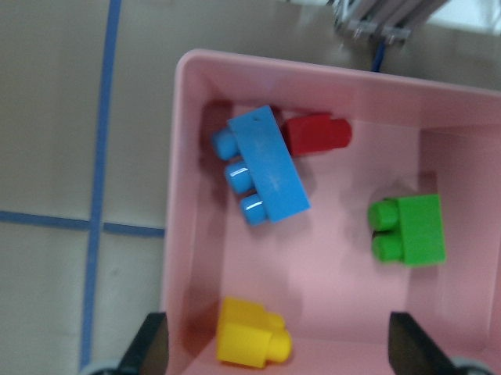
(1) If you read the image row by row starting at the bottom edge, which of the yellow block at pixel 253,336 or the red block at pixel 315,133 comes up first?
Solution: The yellow block
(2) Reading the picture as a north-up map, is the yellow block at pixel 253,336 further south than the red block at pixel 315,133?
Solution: Yes
